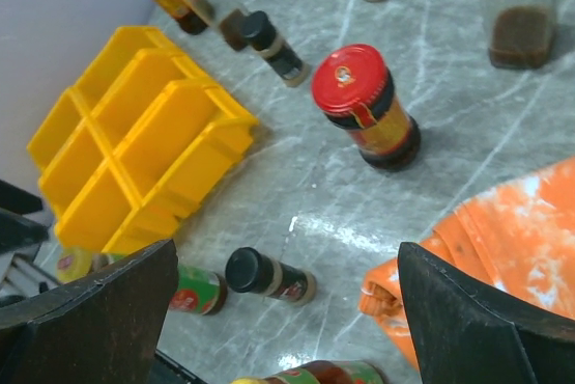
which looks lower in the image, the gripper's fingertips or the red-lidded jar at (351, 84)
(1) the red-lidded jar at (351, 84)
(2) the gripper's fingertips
2
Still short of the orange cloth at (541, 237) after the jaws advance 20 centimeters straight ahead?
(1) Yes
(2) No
2
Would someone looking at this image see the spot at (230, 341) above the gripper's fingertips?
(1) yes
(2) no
2
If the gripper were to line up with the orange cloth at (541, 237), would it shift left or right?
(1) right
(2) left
1
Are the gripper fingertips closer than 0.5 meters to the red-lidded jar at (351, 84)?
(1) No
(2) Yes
2
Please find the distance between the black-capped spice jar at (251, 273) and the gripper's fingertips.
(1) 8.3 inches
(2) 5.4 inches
1
